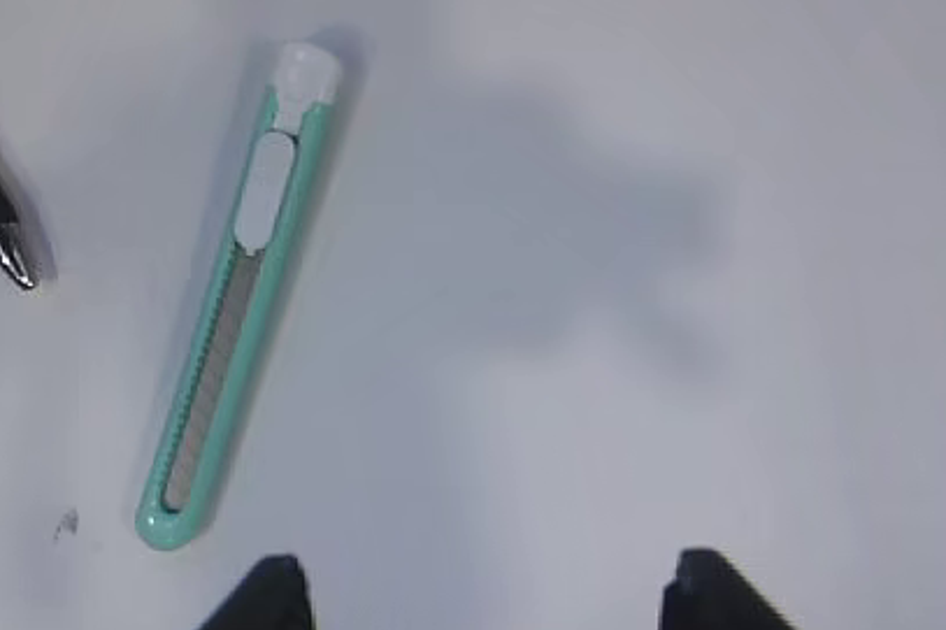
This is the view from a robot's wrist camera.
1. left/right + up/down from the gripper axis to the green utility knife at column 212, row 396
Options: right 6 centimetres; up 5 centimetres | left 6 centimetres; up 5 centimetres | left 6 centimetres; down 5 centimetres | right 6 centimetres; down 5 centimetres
left 6 centimetres; down 5 centimetres
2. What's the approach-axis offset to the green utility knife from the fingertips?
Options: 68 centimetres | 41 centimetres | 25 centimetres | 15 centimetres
15 centimetres
